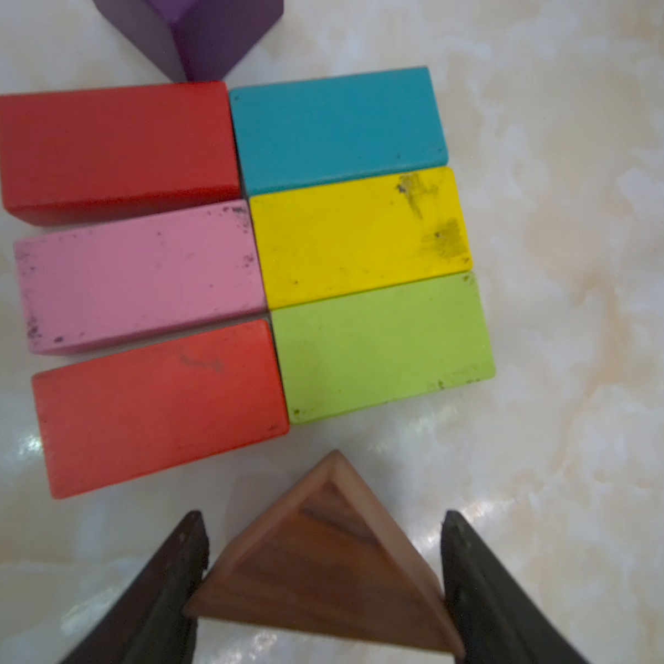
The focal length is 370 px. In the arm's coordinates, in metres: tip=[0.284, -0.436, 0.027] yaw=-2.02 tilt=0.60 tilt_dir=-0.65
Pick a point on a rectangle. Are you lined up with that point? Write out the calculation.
Rectangle: pixel (377, 347)
Where the gripper would land if lowered straight down: (326, 533)
Gap right in the image ≈ 0.014 m
Gap up in the image ≈ 0.045 m
Image right, in the arm's axes = (cos(yaw), sin(yaw)) = (cos(-2.02), sin(-2.02)) = (-0.434, -0.901)
Image up, in the arm's axes = (-sin(yaw), cos(yaw)) = (0.901, -0.434)
Move = gap right × image right + gap up × image up = 0.014 × (-0.434, -0.901) + 0.045 × (0.901, -0.434) = (0.034, -0.032) m
Target = tip + move = (0.284, -0.436) + (0.034, -0.032) = (0.318, -0.468) m
Distance to move = √(0.034² + (-0.032)²) = 0.047 m
Lined up (within 0.02 m)? 0.047 ≥ 0.02, so no
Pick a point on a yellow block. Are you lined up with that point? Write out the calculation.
Yellow block: pixel (354, 236)
Where the gripper would land if lowered straight down: (326, 533)
Gap right in the image ≈ 0.008 m
Gap up in the image ≈ 0.073 m
Image right, in the arm's axes = (cos(yaw), sin(yaw)) = (cos(-2.02), sin(-2.02)) = (-0.434, -0.901)
Image up, in the arm's axes = (-sin(yaw), cos(yaw)) = (0.901, -0.434)
Move = gap right × image right + gap up × image up = 0.008 × (-0.434, -0.901) + 0.073 × (0.901, -0.434) = (0.062, -0.039) m
Target = tip + move = (0.284, -0.436) + (0.062, -0.039) = (0.346, -0.475) m
Distance to move = √(0.062² + (-0.039)²) = 0.073 m
Lined up (within 0.02 m)? 0.073 ≥ 0.02, so no
